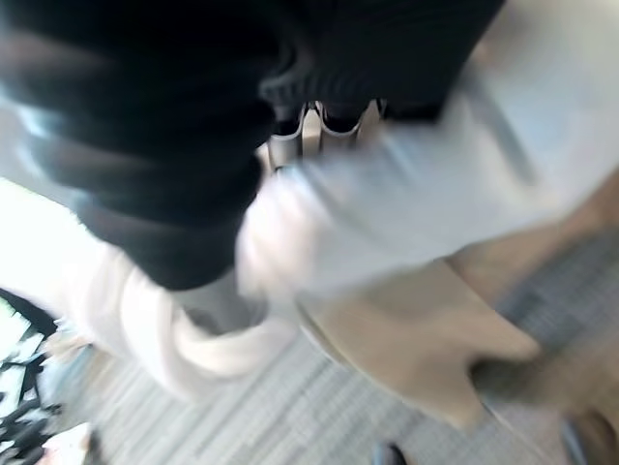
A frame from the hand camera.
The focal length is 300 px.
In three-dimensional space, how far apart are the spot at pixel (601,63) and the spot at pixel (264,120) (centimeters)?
about 11.5 centimeters
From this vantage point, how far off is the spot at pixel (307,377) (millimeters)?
about 788 millimeters
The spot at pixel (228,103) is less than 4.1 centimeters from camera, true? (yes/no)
no
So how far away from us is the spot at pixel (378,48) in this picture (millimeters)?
about 76 millimeters
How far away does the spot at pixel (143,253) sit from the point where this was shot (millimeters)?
about 88 millimeters
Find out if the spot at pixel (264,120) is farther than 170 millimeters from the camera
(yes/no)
no
